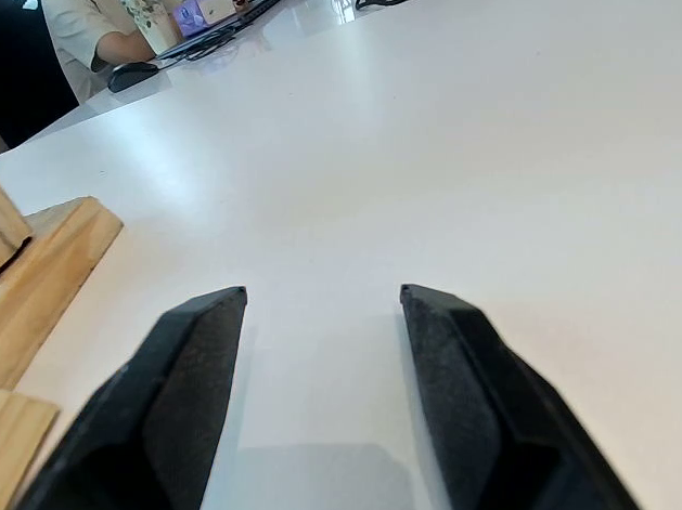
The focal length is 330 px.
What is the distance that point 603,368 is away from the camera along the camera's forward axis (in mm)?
76

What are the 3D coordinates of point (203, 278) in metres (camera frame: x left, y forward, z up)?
(0.064, 0.151, -0.011)

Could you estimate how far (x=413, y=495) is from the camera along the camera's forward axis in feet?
0.23

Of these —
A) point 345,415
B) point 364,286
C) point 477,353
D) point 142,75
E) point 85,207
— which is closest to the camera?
point 477,353

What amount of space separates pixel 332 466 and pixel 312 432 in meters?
0.01

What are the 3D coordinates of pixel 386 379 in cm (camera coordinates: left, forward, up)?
(-1.3, 9.1, -3.5)

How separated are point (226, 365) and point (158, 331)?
0.91 inches

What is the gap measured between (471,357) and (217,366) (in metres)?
0.06

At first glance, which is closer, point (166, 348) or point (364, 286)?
point (166, 348)

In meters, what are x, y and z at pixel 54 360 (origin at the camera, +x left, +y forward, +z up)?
(0.129, 0.143, -0.047)

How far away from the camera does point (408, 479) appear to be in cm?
7.3

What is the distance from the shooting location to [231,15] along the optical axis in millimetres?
810

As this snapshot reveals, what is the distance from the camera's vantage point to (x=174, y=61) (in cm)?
68.8

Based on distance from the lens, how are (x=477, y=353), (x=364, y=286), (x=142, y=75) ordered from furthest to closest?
(x=142, y=75) → (x=364, y=286) → (x=477, y=353)

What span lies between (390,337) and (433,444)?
31 mm

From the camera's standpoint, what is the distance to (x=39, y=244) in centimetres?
16.9

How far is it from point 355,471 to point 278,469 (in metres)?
0.02

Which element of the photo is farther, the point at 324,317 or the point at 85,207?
the point at 85,207

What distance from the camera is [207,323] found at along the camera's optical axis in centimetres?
7.6

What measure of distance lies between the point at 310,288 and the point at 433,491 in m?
0.07

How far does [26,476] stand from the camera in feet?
0.33

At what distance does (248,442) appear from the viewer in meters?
0.09

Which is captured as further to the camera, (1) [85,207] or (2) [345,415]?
(1) [85,207]
